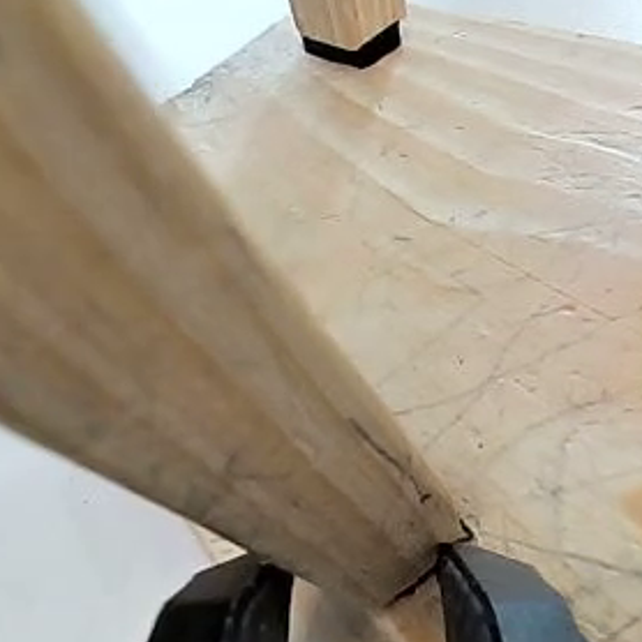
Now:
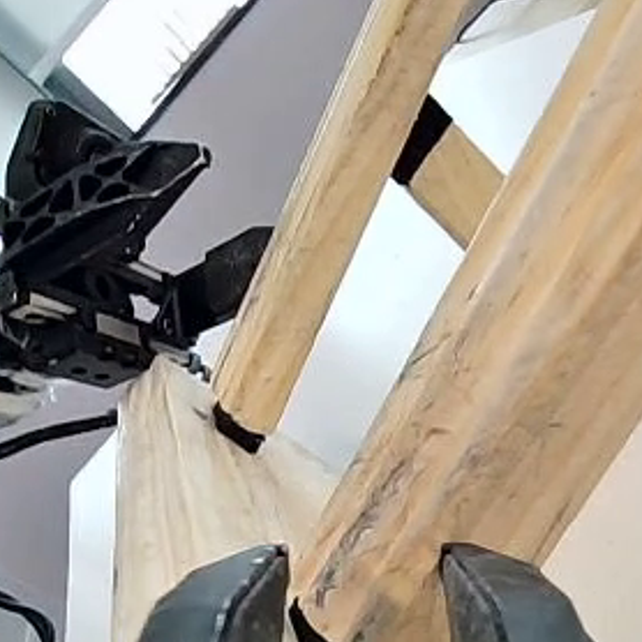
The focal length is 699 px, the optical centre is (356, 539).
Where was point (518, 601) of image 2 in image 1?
on the gripper
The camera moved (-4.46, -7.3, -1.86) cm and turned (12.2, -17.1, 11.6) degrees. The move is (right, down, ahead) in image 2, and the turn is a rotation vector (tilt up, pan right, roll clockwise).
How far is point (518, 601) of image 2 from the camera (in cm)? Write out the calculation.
In image 1: it moves with the camera, so can't triangulate
Estimated depth ~ 7.9 cm
